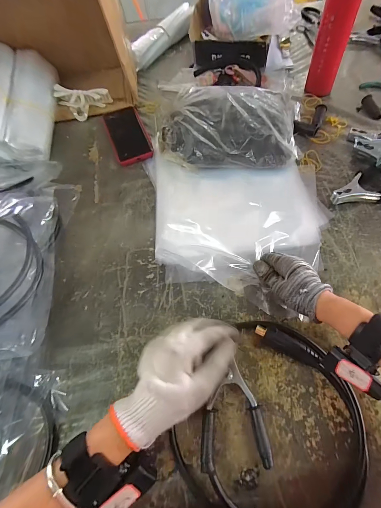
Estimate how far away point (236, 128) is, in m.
0.48
